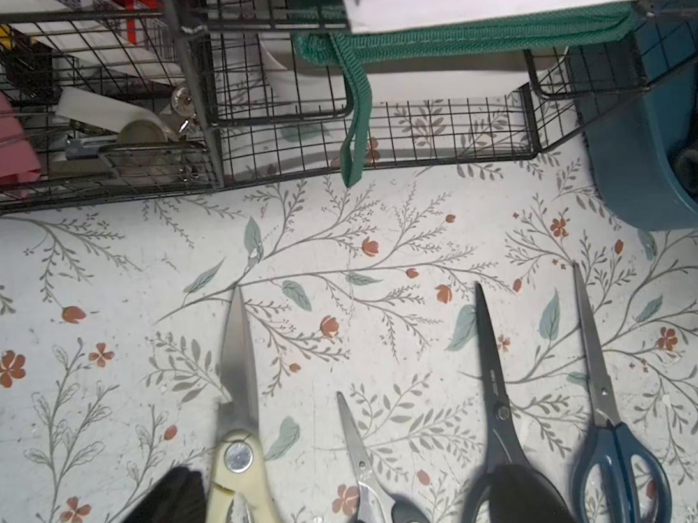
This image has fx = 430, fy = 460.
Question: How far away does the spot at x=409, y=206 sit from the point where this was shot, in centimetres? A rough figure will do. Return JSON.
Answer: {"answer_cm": 28}

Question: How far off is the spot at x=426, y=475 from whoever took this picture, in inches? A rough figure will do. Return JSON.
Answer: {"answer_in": 10}

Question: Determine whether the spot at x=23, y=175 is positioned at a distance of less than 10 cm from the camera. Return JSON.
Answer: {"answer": false}

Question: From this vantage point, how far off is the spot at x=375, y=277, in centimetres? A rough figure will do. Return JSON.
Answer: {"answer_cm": 27}

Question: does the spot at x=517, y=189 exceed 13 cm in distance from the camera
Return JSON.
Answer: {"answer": true}

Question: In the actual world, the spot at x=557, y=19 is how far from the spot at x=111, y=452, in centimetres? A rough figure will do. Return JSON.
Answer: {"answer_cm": 30}

